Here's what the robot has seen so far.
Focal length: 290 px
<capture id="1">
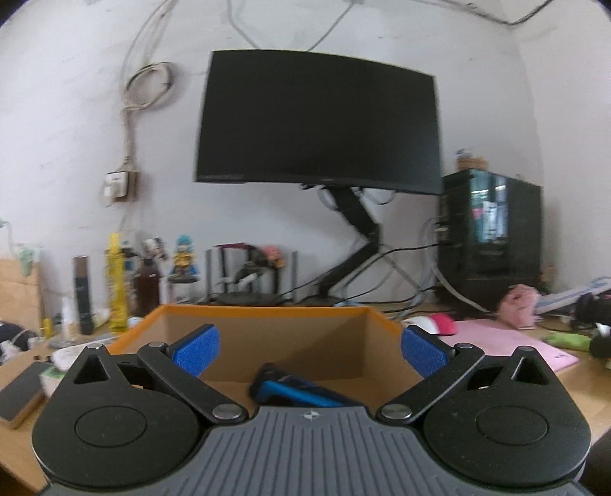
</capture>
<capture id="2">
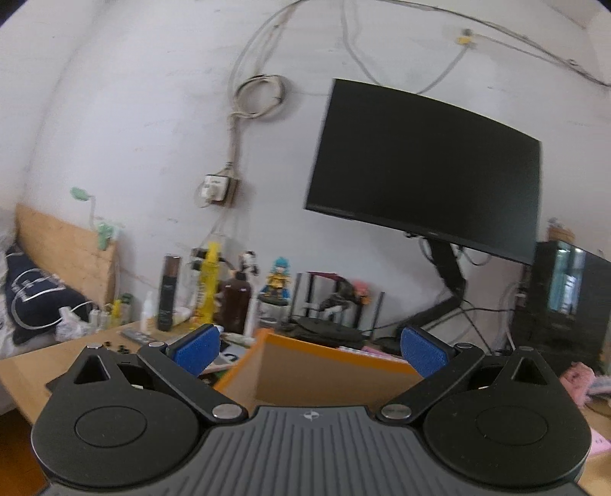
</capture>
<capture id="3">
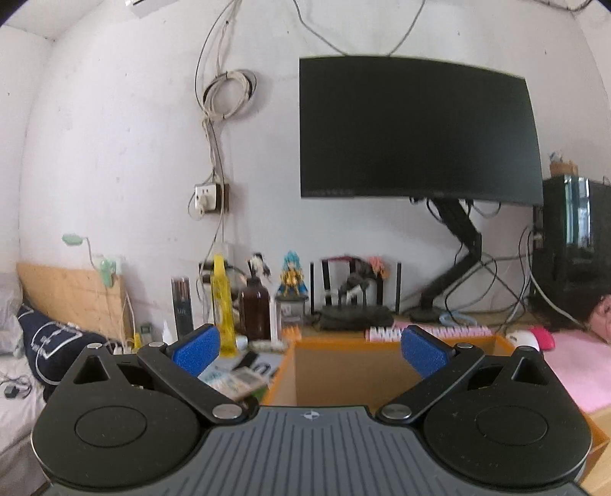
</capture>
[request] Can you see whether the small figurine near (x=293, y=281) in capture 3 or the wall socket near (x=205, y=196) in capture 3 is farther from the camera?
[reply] Of the small figurine near (x=293, y=281) in capture 3 and the wall socket near (x=205, y=196) in capture 3, the camera is farther from the wall socket.
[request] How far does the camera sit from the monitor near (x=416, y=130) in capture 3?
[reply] Looking through the camera, the monitor near (x=416, y=130) in capture 3 is about 533 millimeters away.
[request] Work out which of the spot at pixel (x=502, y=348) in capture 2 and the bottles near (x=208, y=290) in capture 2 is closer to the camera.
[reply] Of the spot at pixel (x=502, y=348) in capture 2 and the bottles near (x=208, y=290) in capture 2, the lower depth value goes to the bottles near (x=208, y=290) in capture 2.
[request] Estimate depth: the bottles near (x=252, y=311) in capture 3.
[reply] The bottles near (x=252, y=311) in capture 3 is at a depth of 602 millimeters.
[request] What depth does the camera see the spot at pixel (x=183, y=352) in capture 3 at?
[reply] The spot at pixel (x=183, y=352) in capture 3 sits 101 millimeters from the camera.
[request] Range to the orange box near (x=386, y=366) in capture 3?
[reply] The range from the camera to the orange box near (x=386, y=366) in capture 3 is 346 millimeters.
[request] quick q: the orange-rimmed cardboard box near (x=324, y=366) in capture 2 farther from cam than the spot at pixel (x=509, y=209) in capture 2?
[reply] no
